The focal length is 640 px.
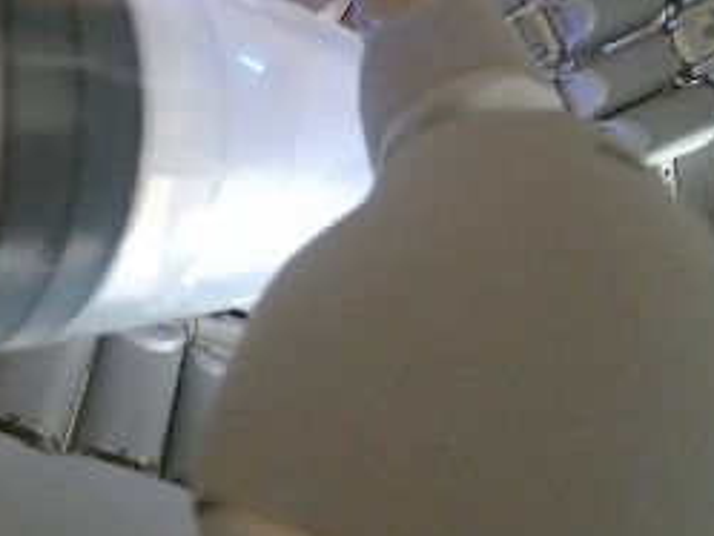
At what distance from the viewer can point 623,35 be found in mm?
239

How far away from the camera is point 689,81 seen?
0.245 metres

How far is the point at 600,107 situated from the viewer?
0.239 metres

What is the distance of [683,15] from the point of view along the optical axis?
0.785ft

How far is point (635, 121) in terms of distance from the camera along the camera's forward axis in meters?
0.241

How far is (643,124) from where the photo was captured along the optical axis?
9.51 inches
